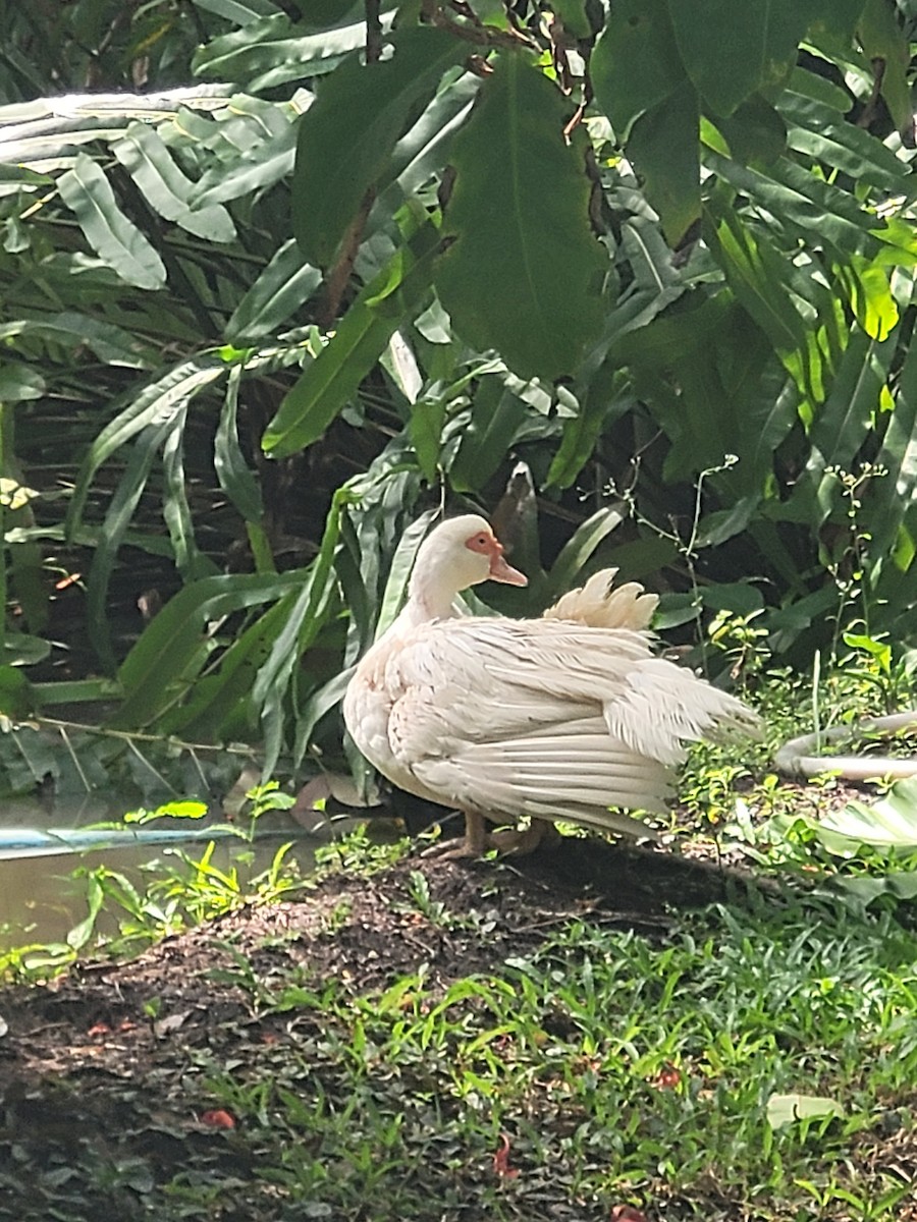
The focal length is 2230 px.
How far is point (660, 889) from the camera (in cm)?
300.6
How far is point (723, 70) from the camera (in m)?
1.76
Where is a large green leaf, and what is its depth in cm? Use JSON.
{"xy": [521, 230], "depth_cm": 200.6}
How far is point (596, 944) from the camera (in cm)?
281.7
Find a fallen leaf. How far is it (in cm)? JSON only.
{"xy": [800, 1108], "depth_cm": 242.1}
